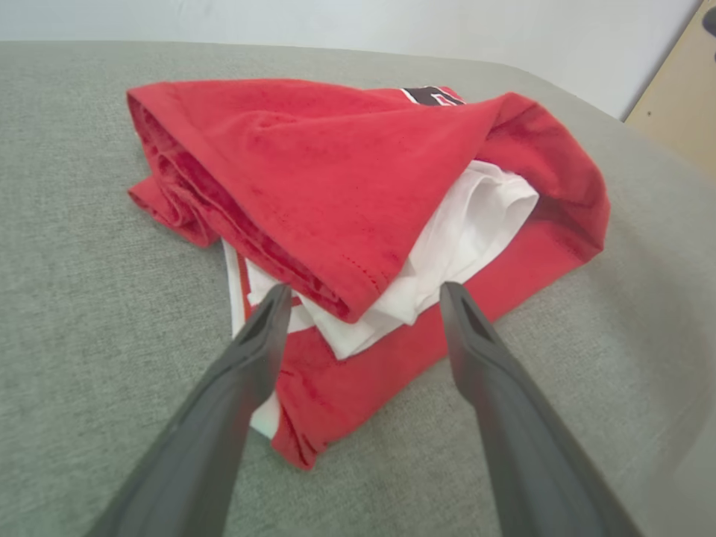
### What is the depth value of the spot at pixel (643, 254) (centimetres)?
25.7 centimeters.

### Tell me the distance between the camera and the garment located at (347, 193). I need it in centimetres.
14.6 centimeters.

### What's the range from the camera to the spot at pixel (422, 225) (centimetres)?
14.0 centimeters.

